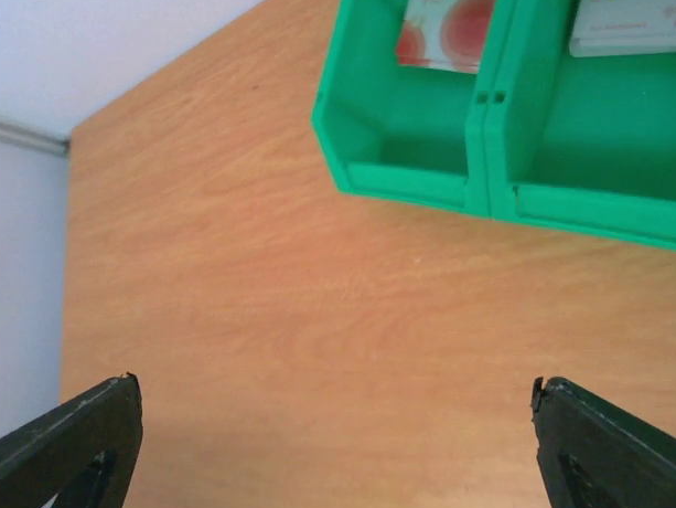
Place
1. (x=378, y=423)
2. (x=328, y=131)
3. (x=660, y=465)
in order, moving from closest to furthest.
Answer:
(x=660, y=465)
(x=328, y=131)
(x=378, y=423)

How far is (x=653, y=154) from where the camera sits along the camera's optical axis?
0.24m

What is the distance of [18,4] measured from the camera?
439 mm

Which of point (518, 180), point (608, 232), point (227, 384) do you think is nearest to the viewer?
point (608, 232)

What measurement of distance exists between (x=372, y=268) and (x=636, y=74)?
211mm

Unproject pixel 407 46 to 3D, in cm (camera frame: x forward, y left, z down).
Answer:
(32.2, -5.2, -15.5)

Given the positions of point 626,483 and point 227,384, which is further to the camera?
point 227,384

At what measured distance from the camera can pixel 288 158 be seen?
408mm

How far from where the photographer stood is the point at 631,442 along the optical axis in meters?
0.07

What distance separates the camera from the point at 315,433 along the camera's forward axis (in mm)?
360

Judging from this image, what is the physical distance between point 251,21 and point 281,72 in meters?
0.09

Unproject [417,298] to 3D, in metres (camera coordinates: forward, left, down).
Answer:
(0.320, -0.058, 0.033)

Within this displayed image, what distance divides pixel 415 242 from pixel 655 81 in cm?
17.3

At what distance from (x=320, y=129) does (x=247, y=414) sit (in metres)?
0.27

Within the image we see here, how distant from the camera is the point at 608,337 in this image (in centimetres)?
25.0

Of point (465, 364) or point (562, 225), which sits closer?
point (562, 225)

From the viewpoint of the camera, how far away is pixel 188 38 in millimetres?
509

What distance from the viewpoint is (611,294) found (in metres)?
0.25

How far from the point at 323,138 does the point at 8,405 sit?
25.53 inches

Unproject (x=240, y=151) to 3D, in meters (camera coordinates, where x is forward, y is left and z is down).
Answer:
(0.448, 0.101, -0.106)

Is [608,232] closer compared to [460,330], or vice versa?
[608,232]

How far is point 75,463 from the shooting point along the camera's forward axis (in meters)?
0.07

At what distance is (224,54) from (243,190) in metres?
0.17
